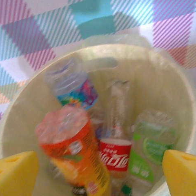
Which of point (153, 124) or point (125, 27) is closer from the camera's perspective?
point (153, 124)

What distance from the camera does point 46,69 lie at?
11.65 inches

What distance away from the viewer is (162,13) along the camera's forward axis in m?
0.357

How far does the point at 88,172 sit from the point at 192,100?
0.149 meters

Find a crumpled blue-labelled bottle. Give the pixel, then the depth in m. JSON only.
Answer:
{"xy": [72, 83], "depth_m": 0.264}

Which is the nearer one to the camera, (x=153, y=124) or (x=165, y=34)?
(x=153, y=124)

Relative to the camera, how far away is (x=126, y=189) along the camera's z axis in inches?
10.57

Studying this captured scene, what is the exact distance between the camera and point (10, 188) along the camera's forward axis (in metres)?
0.066

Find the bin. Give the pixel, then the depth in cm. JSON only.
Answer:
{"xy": [164, 77], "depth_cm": 24.1}

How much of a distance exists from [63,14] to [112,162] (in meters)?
0.325

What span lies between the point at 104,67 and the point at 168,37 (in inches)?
7.98

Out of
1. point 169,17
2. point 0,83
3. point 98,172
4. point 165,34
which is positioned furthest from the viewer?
point 0,83

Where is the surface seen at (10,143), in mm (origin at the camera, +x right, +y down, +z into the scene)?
(-126, 65, 229)

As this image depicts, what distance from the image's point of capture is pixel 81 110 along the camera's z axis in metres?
0.190

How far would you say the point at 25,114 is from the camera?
274 mm

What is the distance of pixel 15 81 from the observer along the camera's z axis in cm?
52.1

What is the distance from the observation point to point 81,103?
0.275m

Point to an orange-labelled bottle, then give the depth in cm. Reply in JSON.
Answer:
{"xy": [76, 159], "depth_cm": 17.2}

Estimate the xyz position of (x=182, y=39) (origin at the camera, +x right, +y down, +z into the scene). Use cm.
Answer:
(21.5, -14.9, 40.8)

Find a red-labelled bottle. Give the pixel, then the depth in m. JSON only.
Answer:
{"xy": [114, 159], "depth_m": 0.276}

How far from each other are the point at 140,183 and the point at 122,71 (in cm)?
19.8

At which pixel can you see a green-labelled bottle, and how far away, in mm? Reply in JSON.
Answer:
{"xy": [148, 157], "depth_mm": 227}
